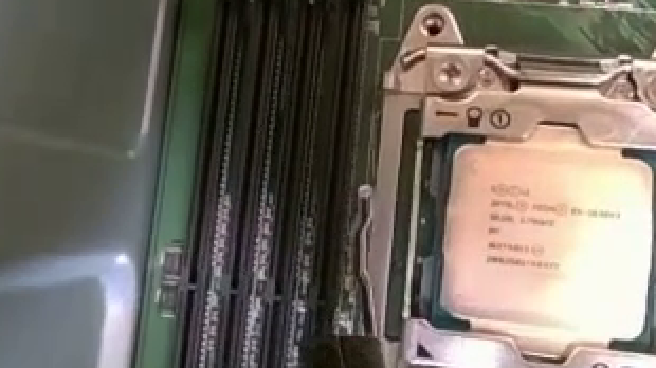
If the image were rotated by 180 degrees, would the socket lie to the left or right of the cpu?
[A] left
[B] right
B
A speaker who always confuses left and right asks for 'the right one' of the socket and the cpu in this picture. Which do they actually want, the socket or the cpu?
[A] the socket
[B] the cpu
A
